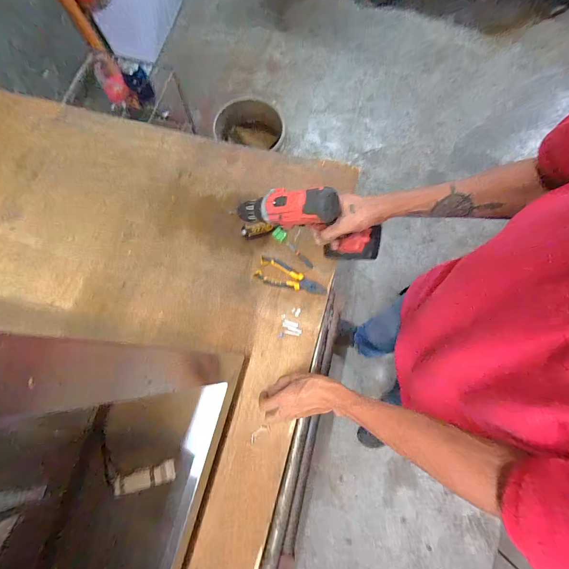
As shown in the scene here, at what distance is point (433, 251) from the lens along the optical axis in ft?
4.630

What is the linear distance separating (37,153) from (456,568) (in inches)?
77.20

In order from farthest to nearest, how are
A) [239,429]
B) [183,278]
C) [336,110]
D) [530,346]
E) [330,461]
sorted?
1. [336,110]
2. [330,461]
3. [183,278]
4. [239,429]
5. [530,346]

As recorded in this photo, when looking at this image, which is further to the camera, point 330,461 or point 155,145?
point 330,461

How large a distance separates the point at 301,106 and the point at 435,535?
6.982 ft

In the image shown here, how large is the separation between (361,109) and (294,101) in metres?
0.384

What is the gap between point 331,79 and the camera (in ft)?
5.598

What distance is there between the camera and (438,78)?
5.309 feet

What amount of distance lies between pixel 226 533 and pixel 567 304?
2.212 feet

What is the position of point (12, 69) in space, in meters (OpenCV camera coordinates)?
(-0.855, -0.678, 0.896)

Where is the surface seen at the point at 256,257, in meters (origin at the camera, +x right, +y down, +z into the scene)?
(-0.065, -0.065, 0.671)

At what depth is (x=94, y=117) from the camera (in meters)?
0.724

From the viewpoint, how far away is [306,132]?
167.4cm

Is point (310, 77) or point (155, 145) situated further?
point (310, 77)

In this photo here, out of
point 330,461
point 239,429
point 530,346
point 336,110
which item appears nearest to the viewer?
point 530,346

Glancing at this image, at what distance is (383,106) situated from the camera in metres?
1.664

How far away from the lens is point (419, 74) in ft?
5.315

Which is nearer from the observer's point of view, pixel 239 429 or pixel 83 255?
pixel 239 429

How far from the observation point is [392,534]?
1203 mm

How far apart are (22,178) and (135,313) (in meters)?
0.461

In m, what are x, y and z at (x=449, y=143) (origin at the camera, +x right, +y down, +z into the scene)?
(0.931, -0.803, 1.617)

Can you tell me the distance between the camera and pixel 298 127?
5.487ft

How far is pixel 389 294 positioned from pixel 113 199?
1.219 meters
